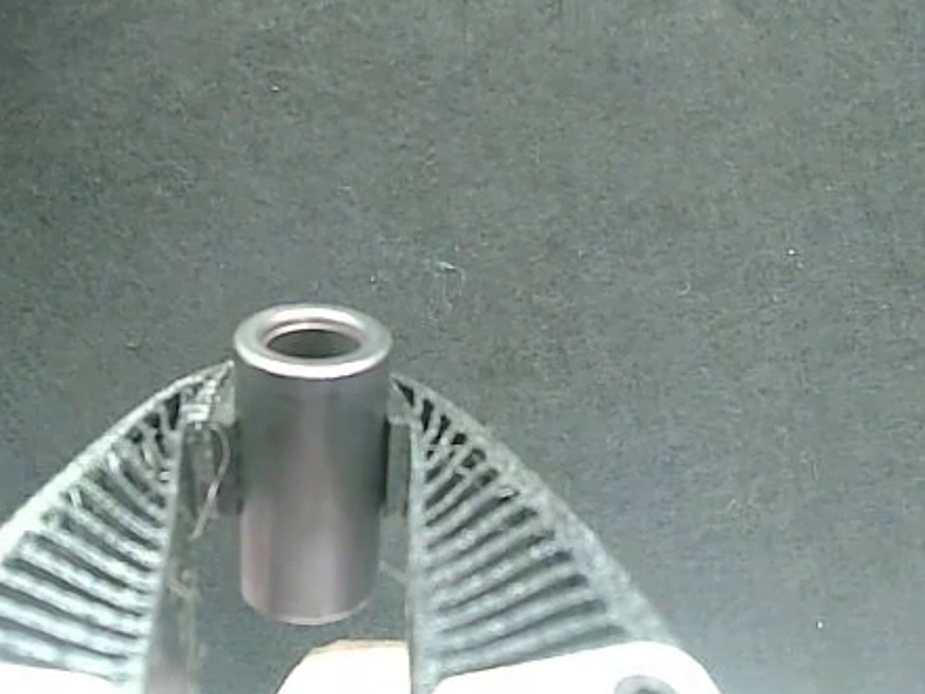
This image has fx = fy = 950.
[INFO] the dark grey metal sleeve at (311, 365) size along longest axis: 43 millimeters.
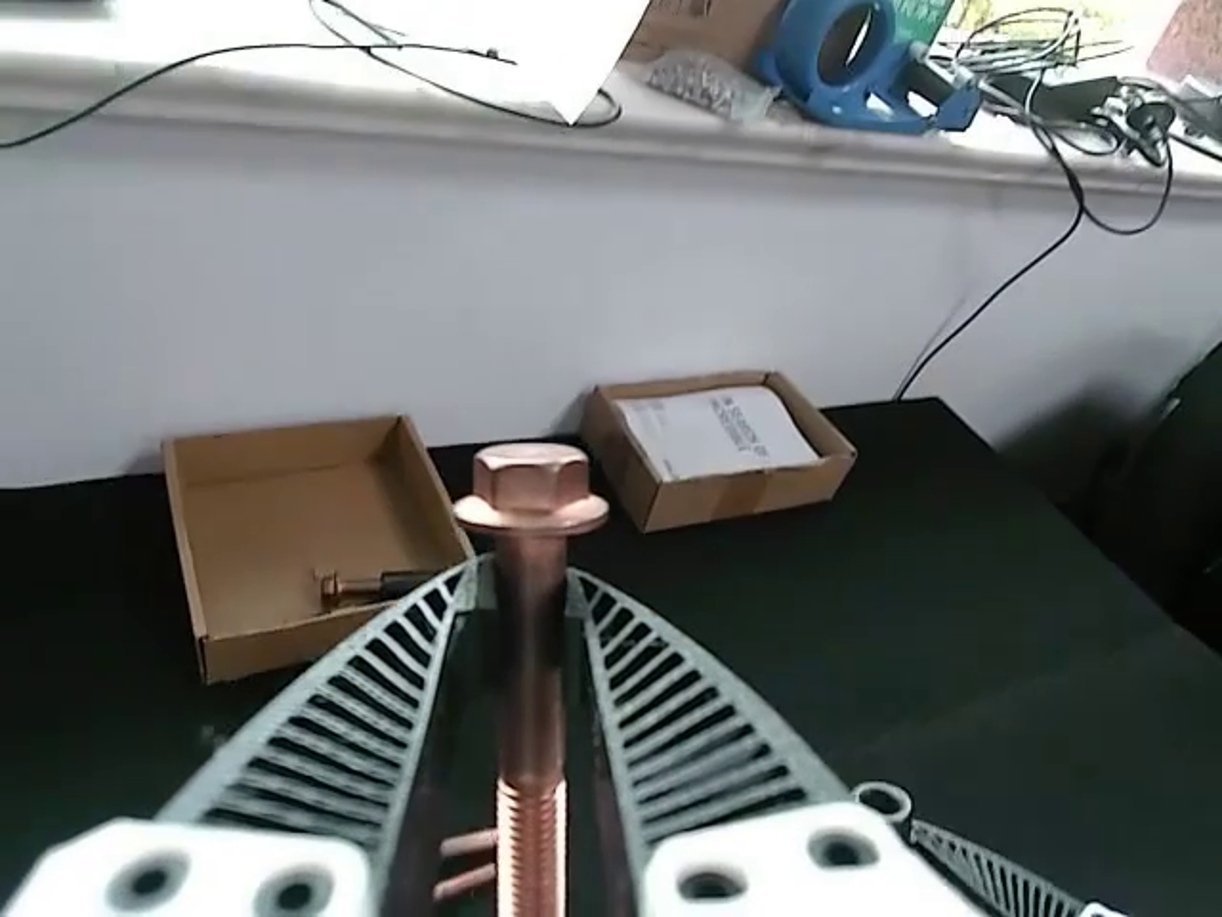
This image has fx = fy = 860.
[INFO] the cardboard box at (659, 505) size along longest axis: 229 millimeters.
